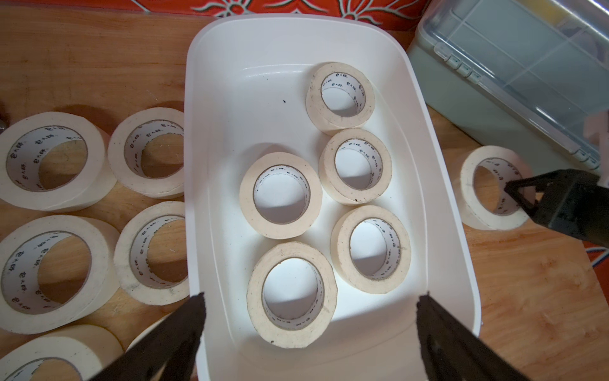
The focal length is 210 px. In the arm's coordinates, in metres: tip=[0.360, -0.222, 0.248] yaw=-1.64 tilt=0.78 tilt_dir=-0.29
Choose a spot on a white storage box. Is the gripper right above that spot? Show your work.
White storage box: at (247, 115)
Spot straight below the gripper: (275, 270)
Offset right in the picture: about -0.055 m
Offset up in the picture: about 0.227 m
Picture right, in the arm's axes = (cos(yaw), sin(yaw)) = (cos(-1.64), sin(-1.64)) = (-0.069, -0.998)
Picture up, in the arm's axes = (-sin(yaw), cos(yaw)) = (0.998, -0.069)
Move = offset right * picture right + offset up * picture up = -0.055 * (-0.069, -0.998) + 0.227 * (0.998, -0.069) = (0.230, 0.039) m
Target = tip + move = (0.360, -0.222) + (0.230, 0.039) = (0.590, -0.183) m
Distance to move = sqrt(0.230^2 + 0.039^2) = 0.233 m
Lined up (within 0.02 m)? 0.233 >= 0.02, so no
